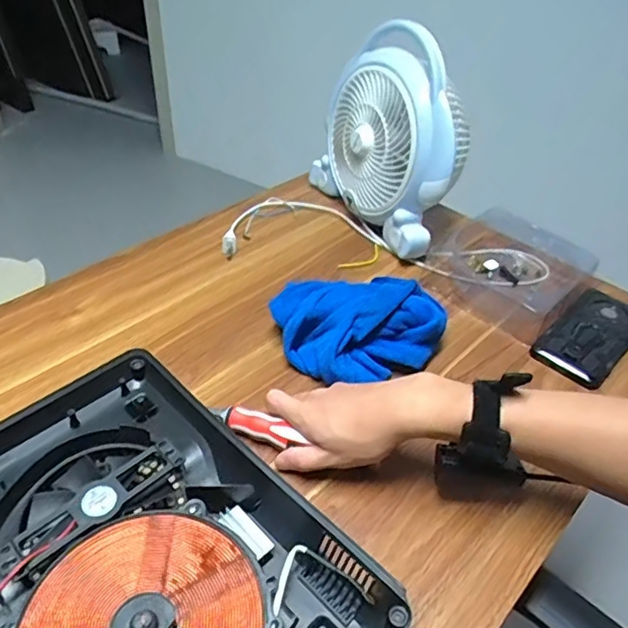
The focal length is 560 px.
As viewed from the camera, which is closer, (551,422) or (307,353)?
(551,422)

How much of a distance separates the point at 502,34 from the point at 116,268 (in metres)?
0.658

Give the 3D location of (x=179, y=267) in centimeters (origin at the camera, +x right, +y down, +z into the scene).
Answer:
(-18.0, -6.3, 74.9)

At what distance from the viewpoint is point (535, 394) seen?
0.424m

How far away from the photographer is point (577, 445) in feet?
1.308

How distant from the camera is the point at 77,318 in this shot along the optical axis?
25.57 inches

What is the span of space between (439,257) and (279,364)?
0.963 ft

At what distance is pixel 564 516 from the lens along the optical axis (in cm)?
49.8

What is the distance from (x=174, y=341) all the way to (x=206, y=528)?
26.6 cm

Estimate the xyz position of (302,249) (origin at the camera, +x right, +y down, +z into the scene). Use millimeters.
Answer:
(-17, -93, 806)

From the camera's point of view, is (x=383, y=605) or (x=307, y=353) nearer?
(x=383, y=605)

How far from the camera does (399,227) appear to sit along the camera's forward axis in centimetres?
75.6

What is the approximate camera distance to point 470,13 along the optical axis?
911mm

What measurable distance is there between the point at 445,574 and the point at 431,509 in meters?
0.056

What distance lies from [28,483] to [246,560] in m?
0.193

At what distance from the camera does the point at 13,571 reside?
0.385 m

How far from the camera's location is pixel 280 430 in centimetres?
50.9

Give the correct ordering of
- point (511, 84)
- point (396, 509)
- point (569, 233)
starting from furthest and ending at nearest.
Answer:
point (511, 84) → point (569, 233) → point (396, 509)

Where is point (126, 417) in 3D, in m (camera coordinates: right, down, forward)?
(-0.171, 0.094, 0.511)

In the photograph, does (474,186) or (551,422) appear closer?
(551,422)

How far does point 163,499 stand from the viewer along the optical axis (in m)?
0.461

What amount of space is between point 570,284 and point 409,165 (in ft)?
0.891

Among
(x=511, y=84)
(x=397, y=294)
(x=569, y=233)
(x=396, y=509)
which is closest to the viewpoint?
(x=396, y=509)
